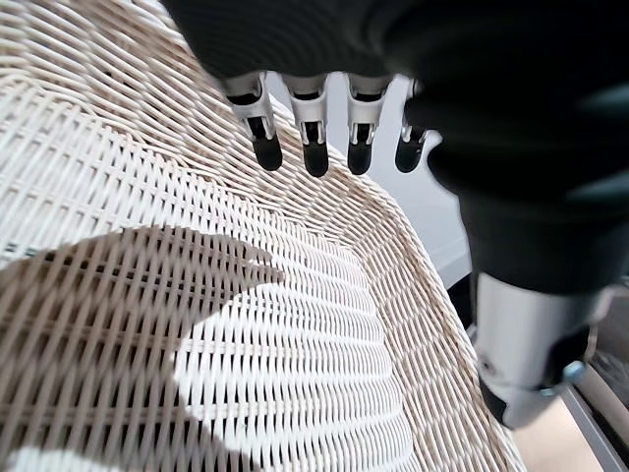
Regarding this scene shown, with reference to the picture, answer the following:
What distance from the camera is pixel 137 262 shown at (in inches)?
5.72

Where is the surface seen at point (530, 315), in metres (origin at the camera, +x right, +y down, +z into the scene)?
(0.043, 0.012, 0.063)

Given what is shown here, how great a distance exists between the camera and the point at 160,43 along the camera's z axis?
0.536 ft

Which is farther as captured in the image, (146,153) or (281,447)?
(146,153)

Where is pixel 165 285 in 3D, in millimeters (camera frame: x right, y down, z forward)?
(-75, 15, 149)

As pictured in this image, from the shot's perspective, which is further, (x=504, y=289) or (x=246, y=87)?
(x=246, y=87)

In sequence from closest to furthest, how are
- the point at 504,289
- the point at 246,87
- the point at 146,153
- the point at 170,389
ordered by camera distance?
the point at 504,289
the point at 246,87
the point at 170,389
the point at 146,153

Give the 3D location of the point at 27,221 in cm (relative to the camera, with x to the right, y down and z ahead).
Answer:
(-11.6, -1.3, 12.0)

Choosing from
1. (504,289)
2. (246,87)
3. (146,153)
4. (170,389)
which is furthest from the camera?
(146,153)

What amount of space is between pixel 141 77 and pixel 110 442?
17.5 centimetres

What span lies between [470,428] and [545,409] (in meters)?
0.162

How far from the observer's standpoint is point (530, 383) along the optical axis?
73mm

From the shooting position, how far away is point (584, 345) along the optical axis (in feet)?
0.216

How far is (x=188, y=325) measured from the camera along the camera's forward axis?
147 mm

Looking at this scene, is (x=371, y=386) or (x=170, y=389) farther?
(x=371, y=386)

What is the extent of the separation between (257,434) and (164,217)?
12.1 centimetres

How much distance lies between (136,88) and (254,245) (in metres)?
0.110

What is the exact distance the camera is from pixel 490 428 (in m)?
0.209

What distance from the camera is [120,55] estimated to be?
0.519 feet

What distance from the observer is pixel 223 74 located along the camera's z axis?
0.081 m

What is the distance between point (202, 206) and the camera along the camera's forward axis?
0.195 metres

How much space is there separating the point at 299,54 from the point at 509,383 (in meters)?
0.093

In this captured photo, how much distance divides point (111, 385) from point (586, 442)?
54.6 cm
